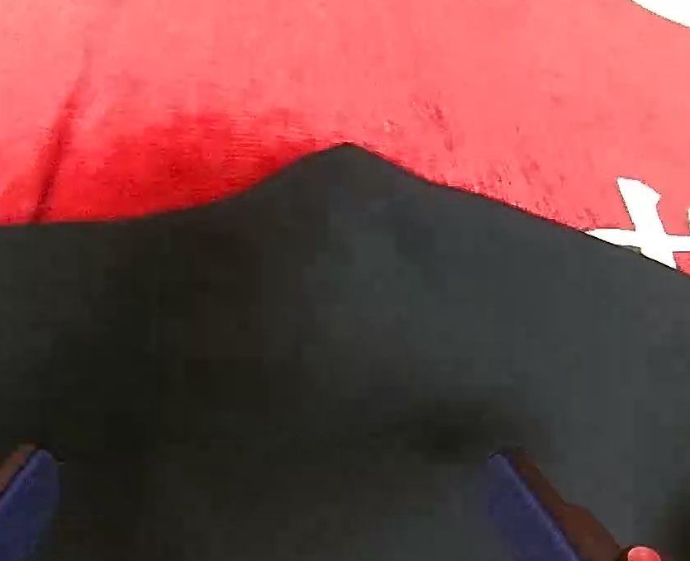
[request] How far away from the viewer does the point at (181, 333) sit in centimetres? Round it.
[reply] The camera sees the point at (181, 333) at a depth of 13 centimetres.
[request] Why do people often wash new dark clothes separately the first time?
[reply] Loose dye can come out in the wash and stain lighter clothes.
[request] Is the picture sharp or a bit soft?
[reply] The picture is a bit soft, with little fine detail in the dark areas.
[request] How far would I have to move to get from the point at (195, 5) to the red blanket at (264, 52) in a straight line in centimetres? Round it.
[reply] A straight line from the point at (195, 5) to the red blanket at (264, 52) would be 6 centimetres long.
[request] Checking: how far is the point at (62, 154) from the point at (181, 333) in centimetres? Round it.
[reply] The point at (62, 154) and the point at (181, 333) sit about 13 centimetres from each other.
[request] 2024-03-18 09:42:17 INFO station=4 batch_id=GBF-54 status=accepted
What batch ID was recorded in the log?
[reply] The batch ID recorded was GBF-54.
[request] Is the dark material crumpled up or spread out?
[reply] It is spread out, with a raised peak along its upper edge.
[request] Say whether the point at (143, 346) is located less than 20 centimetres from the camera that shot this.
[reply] Yes
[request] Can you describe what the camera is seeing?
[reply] A large piece of dark grey or black material fills the lower part of the view, in front of a bright red fabric-like surface with white markings on the right. The tips of two gripper fingers with blue pads show at the bottom.
